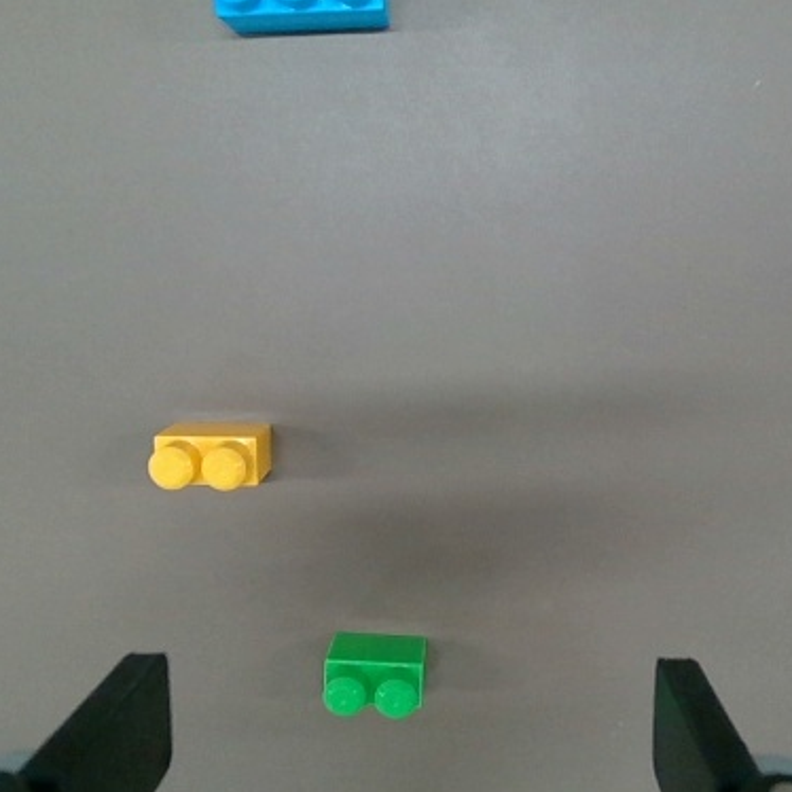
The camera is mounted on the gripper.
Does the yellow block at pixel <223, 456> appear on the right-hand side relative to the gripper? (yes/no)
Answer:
no
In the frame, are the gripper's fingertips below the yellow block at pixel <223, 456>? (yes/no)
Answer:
Yes.
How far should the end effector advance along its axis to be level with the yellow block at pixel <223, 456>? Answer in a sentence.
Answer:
The axial distance from the jaws to the yellow block at pixel <223, 456> is 313 millimetres.
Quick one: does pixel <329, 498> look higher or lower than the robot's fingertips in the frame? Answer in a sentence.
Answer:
Pixel <329, 498> is higher in the frame.
